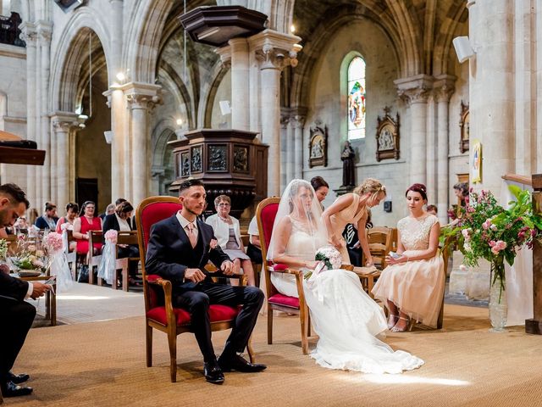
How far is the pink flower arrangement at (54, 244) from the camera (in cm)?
562.1
